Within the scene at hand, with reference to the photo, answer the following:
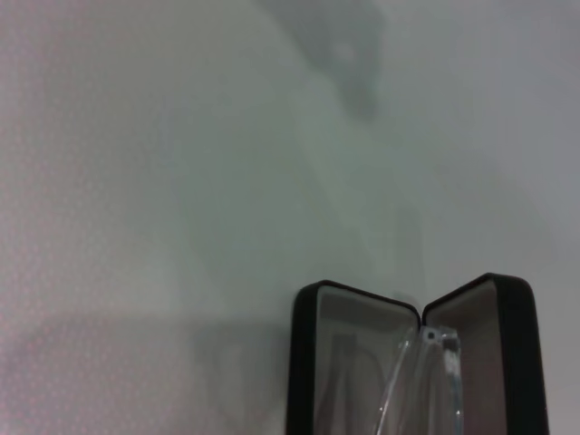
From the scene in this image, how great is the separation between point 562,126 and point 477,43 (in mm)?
104

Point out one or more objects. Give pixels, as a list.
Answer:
- open black glasses case [313, 362]
- clear glasses [420, 381]

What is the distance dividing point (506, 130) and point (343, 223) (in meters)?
0.176

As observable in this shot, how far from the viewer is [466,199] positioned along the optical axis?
308mm

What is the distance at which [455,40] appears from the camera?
34.7 cm

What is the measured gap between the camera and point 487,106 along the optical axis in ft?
1.158

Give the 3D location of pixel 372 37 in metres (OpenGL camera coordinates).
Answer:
(0.041, 0.097, -0.294)

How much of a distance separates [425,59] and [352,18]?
0.190 ft

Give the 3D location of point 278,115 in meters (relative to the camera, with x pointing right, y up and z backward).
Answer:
(-0.007, 0.044, -0.235)

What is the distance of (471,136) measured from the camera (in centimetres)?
33.1

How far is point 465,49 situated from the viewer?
35.3cm

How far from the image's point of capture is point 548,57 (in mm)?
435

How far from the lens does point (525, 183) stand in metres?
0.356

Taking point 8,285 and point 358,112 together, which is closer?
point 8,285

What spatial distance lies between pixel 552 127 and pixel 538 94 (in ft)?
0.085

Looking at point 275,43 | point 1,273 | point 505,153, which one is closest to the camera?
point 1,273

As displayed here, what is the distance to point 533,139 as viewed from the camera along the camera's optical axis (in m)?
0.379
